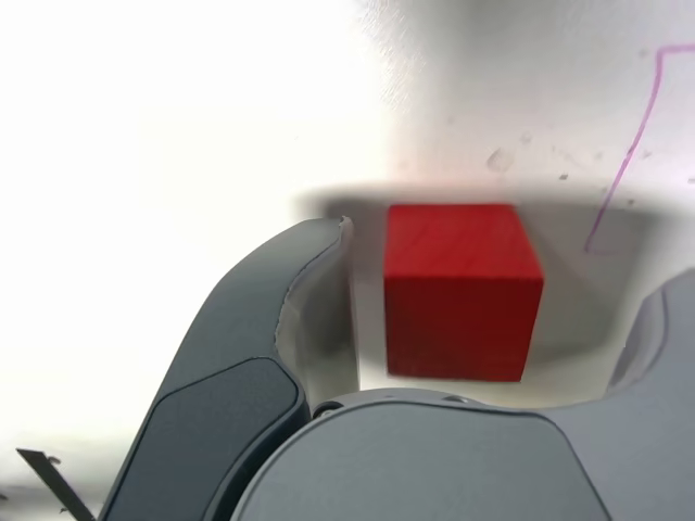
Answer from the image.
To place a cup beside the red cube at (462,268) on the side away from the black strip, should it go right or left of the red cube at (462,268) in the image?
Right.
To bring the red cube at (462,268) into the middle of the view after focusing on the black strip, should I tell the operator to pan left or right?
Right.
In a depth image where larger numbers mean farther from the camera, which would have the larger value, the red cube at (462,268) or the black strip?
The black strip.
